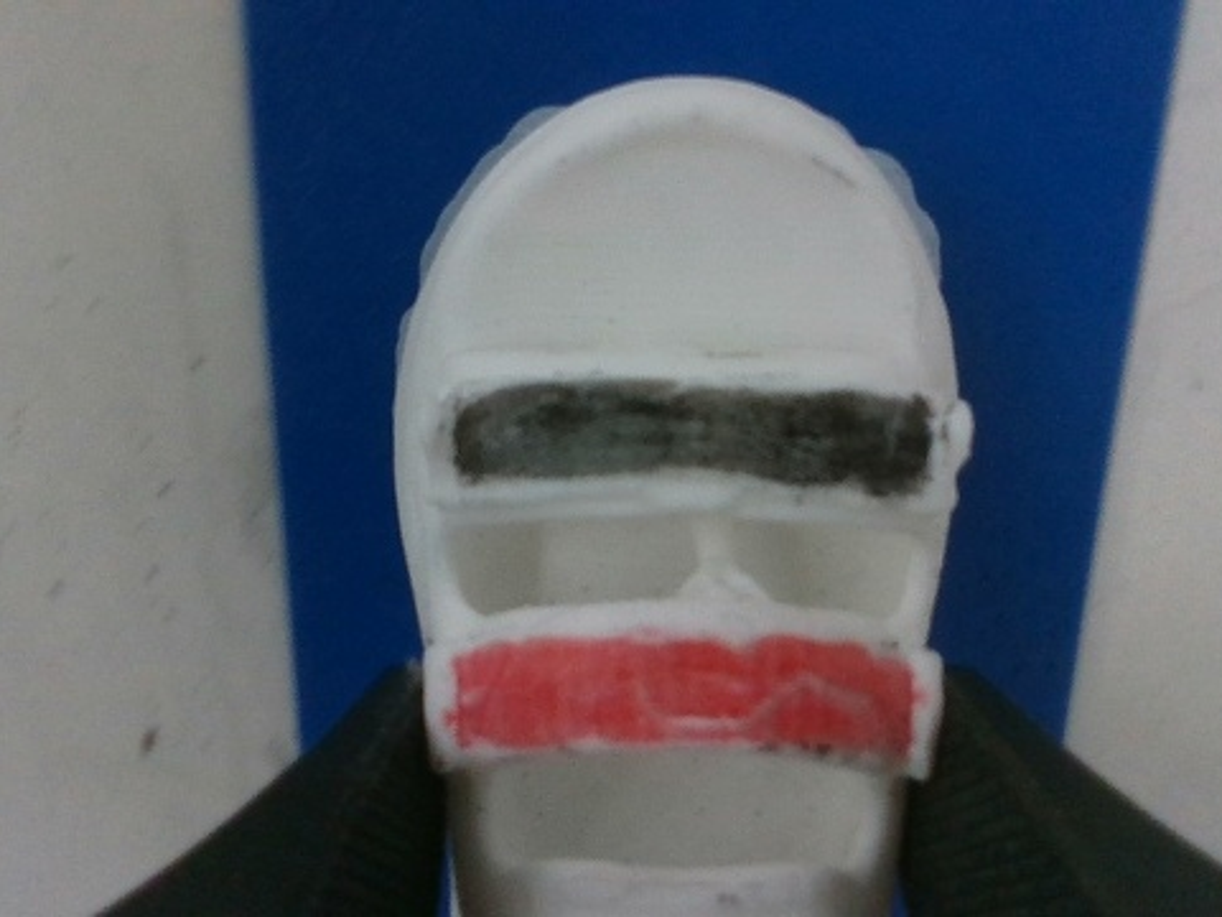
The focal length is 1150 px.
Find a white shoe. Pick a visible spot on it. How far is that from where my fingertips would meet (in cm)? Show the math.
Where the fingertips would meet: pixel (662, 775), depth ≈ 11.9 cm
White shoe: pixel (686, 416), depth ≈ 9.8 cm
Forward = object depth - fingertip depth = 9.8 - 11.9 = -2.1 cm
Right of the fingertips ≈ 0.1 cm
Down from the fingertips ≈ -3.6 cm
Total distance = sqrt(forward^2 + right^2 + down^2) = sqrt((-2.1)^2 + 0.1^2 + (-3.6)^2) = 4.2 cm
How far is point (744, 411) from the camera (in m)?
0.098
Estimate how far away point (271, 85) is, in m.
0.120
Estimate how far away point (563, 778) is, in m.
0.097
